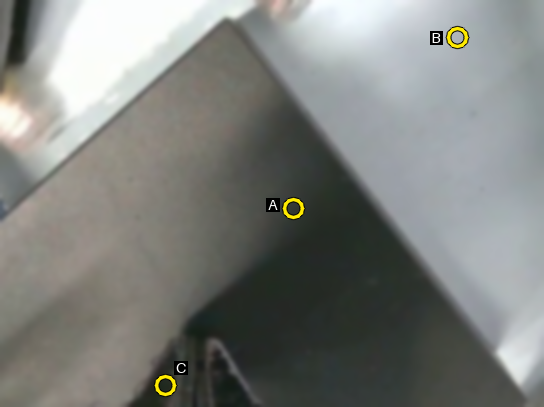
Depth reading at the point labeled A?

Around 142mm.

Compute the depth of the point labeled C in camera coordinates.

The point labeled C sits about 113mm away.

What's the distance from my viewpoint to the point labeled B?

About 157mm.

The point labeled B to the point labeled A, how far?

Roughly 52mm in a straight line.

